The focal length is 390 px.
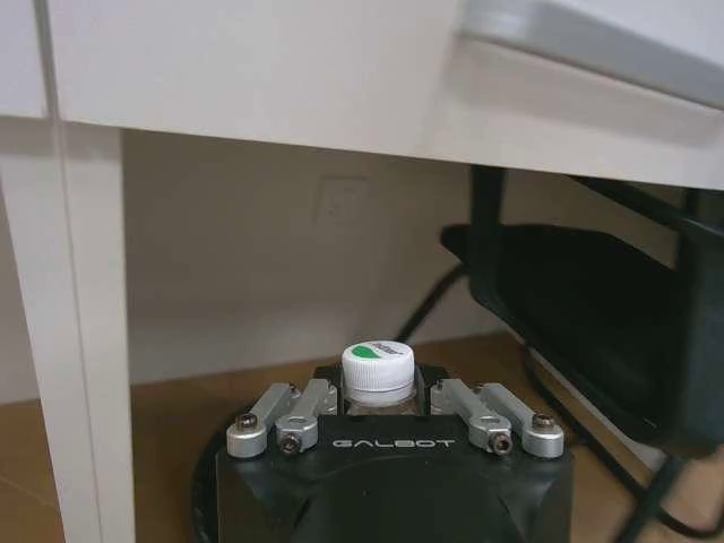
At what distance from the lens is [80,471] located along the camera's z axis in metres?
0.23

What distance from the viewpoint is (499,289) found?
0.57 meters

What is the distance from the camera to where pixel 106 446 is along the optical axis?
0.761ft
